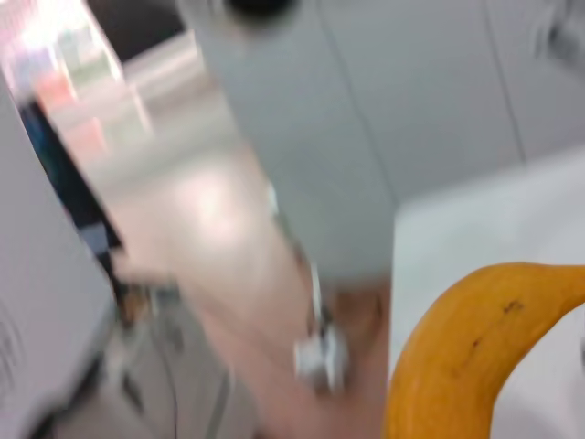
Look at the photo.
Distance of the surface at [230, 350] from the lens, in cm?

197.8 cm

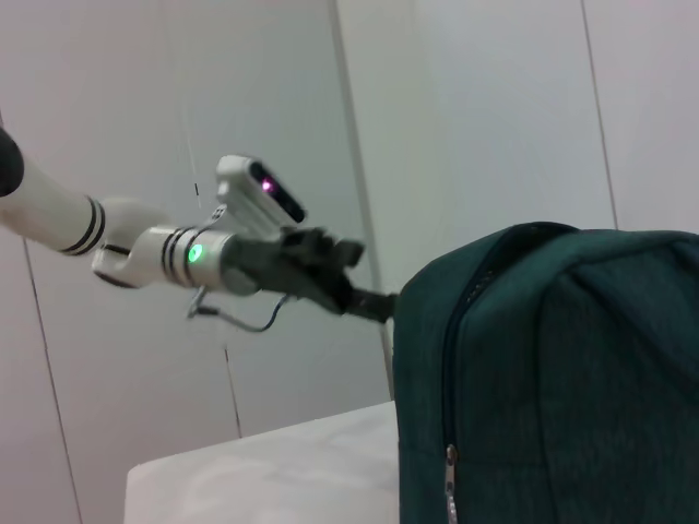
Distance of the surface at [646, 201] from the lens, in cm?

68.8 cm

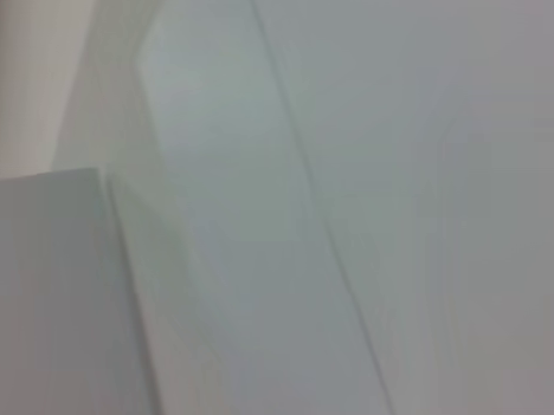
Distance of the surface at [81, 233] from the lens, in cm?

148.5 cm

